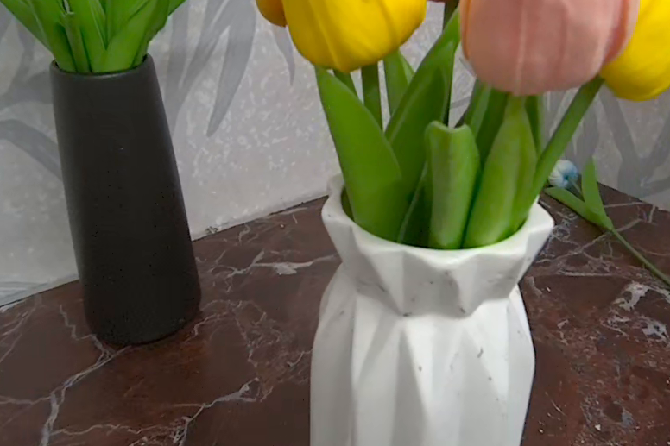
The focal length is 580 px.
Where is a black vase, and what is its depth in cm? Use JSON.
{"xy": [128, 216], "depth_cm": 43.7}
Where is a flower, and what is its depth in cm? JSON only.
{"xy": [548, 1], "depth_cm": 10.9}
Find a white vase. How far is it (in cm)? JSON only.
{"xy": [421, 363], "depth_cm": 17.6}
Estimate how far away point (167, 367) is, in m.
0.467
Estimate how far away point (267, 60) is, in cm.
66.2
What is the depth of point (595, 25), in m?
0.114
